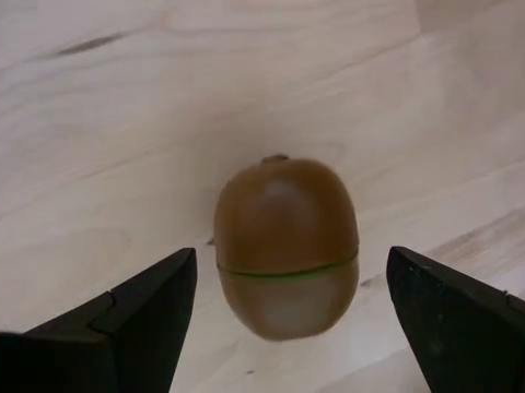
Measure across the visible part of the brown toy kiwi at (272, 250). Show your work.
True size ≈ 4.9 cm
Endpoints: (217, 264), (357, 229)
Apparent size = sqrt((357 - 217)^2 + (264 - 229)^2) = 144 px
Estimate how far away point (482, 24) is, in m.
0.145
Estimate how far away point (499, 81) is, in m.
0.153
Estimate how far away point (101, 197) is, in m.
0.138
